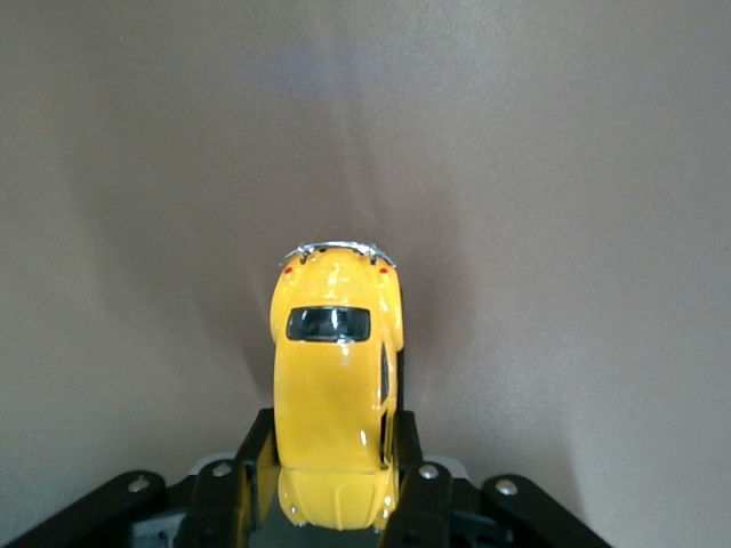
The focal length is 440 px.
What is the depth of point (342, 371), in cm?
13.5
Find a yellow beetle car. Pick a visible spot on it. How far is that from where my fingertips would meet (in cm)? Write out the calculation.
Where the fingertips would meet: at (339, 436), depth ≈ 16.4 cm
Yellow beetle car: at (336, 325), depth ≈ 13.5 cm
Ahead = object depth - fingertip depth = 13.5 - 16.4 = -2.9 cm
Right of the fingertips ≈ 0.1 cm
Down from the fingertips ≈ -4.4 cm
Total distance = sqrt(ahead^2 + right^2 + down^2) = sqrt((-2.9)^2 + 0.1^2 + (-4.4)^2) = 5.3 cm
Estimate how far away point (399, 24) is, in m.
0.149
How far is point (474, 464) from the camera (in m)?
0.177
